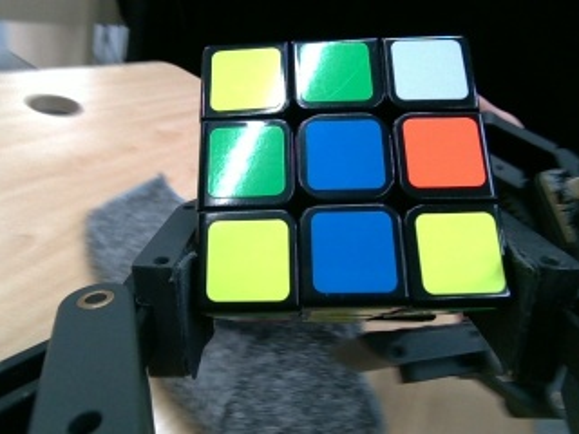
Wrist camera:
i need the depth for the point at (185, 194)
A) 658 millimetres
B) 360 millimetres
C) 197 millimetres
B
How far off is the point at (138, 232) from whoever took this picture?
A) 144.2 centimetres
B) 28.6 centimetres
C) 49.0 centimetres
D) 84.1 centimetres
B
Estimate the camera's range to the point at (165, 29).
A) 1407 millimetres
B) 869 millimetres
A
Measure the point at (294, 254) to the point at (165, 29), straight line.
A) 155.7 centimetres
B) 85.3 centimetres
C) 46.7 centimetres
A
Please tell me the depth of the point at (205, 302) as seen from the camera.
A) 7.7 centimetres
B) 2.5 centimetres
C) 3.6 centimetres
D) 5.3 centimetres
A
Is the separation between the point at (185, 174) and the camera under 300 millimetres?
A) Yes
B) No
B
